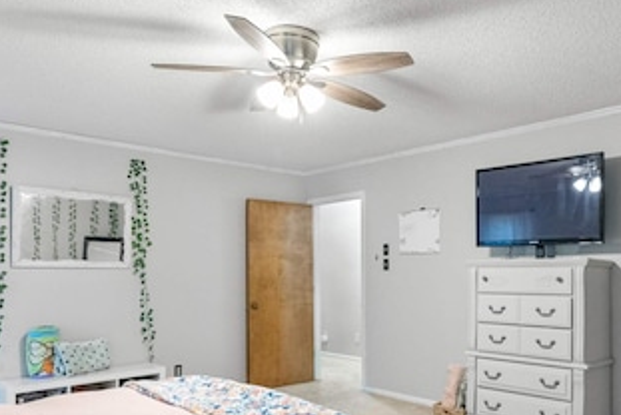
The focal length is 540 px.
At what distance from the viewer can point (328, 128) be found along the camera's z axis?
441 centimetres

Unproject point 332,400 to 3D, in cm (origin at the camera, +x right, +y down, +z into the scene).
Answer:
(23, 185, 508)

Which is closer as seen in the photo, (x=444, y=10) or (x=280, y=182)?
(x=444, y=10)

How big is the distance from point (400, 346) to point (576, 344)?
199 cm

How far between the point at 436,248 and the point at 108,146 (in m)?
2.99

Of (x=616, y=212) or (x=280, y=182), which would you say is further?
(x=280, y=182)

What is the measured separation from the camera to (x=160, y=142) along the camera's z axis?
5051mm

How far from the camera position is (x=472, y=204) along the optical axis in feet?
15.0

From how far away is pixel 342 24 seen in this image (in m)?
2.58

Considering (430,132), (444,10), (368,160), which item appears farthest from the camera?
(368,160)

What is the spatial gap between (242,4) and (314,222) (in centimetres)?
396

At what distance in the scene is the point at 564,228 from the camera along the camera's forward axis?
376 centimetres

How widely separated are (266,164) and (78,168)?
70.6 inches

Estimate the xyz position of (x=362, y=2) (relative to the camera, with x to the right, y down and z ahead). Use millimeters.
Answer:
(239, -856, 2373)

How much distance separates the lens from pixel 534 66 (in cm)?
299

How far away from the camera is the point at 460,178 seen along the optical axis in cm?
468

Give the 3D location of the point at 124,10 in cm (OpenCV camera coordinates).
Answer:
(-77, -84, 257)

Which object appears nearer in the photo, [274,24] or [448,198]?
[274,24]

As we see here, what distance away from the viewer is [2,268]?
4497mm

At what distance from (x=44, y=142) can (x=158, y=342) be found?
193 cm

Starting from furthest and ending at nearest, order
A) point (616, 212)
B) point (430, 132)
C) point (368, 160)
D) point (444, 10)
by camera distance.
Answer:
point (368, 160)
point (430, 132)
point (616, 212)
point (444, 10)

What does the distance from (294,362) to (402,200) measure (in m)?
2.13

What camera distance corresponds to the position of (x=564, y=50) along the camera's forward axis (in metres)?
2.77
